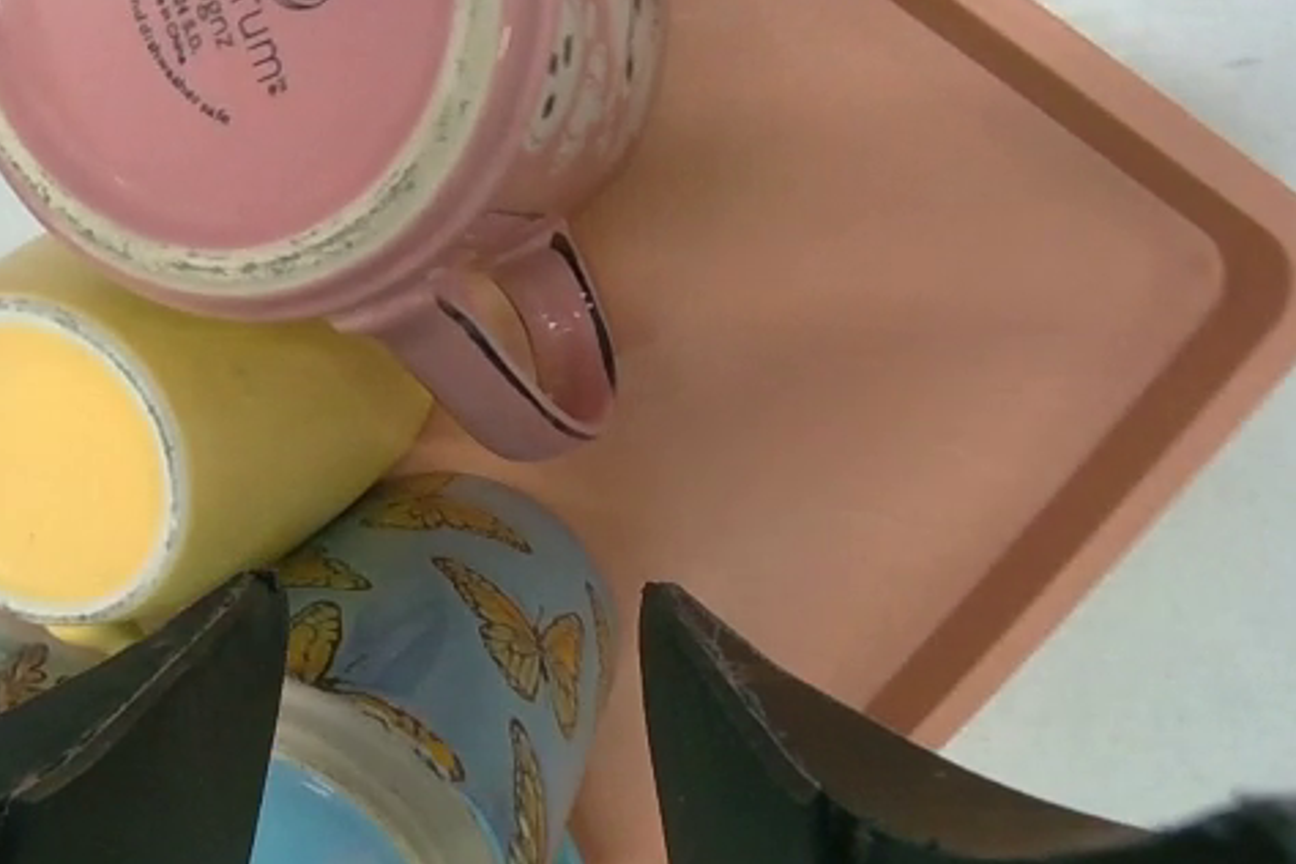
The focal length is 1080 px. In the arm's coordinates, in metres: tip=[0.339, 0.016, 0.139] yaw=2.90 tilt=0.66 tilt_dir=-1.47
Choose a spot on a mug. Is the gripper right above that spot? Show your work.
Mug: pixel (99, 449)
Going straight down, the gripper lands at: (600, 423)
Gap right in the image ~ -0.062 m
Gap up in the image ~ 0.015 m (measured in the arm's xy plane; from this camera angle, the point appears below the landing spot)
Image right, in the arm's axes = (cos(yaw), sin(yaw)) = (cos(2.90), sin(2.90)) = (-0.971, 0.239)
Image up, in the arm's axes = (-sin(yaw), cos(yaw)) = (-0.239, -0.971)
Move = gap right * image right + gap up * image up = -0.062 * (-0.971, 0.239) + 0.015 * (-0.239, -0.971) = (0.057, -0.029) m
New position = tip + move = (0.339, 0.016) + (0.057, -0.029) = (0.396, -0.013) m
Distance to move = sqrt(0.057**2 + (-0.029)**2) = 0.064 m
Lined up (within 0.02 m)? 0.064 >= 0.02, so no
